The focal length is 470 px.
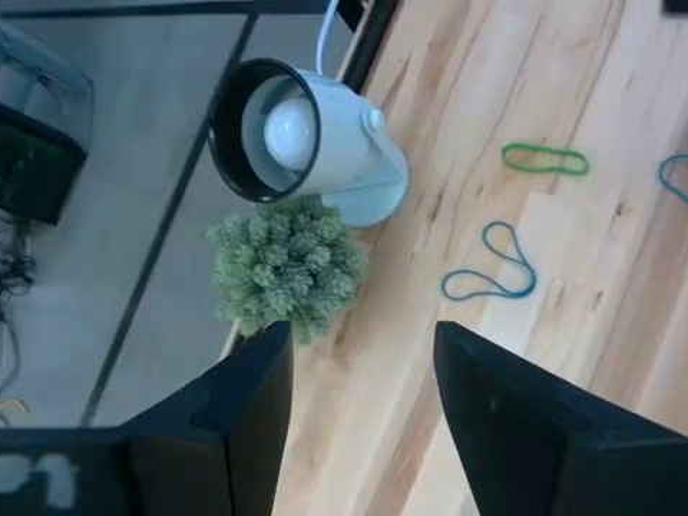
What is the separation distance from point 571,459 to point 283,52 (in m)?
2.118

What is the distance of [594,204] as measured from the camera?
15.77 inches

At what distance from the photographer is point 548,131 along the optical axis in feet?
1.429

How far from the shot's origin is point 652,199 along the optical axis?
1.245ft

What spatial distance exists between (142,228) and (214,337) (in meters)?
0.757

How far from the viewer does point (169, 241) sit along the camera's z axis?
205.4cm

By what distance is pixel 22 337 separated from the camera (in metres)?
2.488

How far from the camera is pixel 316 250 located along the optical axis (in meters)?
0.389

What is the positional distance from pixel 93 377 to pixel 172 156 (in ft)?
3.602

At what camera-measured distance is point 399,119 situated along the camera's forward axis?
20.48 inches

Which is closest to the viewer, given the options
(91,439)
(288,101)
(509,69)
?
(91,439)

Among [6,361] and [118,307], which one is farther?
[6,361]

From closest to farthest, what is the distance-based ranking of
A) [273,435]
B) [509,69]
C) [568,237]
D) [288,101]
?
[273,435], [288,101], [568,237], [509,69]

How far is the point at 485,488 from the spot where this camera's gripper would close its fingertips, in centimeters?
3.9

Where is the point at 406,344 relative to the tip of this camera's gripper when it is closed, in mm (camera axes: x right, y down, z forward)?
(54, 64, 341)

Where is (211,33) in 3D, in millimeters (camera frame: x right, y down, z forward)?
(-659, -1112, 2275)

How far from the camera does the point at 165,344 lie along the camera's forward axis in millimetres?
1908

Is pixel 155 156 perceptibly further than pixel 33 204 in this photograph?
No

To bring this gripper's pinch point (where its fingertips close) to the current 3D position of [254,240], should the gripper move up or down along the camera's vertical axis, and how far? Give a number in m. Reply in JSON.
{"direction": "up", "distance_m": 0.036}

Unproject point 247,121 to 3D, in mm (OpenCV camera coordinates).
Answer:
(-83, -117, 394)

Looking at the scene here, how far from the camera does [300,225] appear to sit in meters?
0.403

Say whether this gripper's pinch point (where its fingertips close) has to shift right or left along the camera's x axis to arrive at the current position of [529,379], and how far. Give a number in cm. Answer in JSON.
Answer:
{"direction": "right", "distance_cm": 2.5}

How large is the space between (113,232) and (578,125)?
2320 mm

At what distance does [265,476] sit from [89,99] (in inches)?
127.94

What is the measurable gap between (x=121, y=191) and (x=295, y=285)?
2.286 meters

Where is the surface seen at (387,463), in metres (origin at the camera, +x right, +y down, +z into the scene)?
(0.040, 0.191, 0.430)
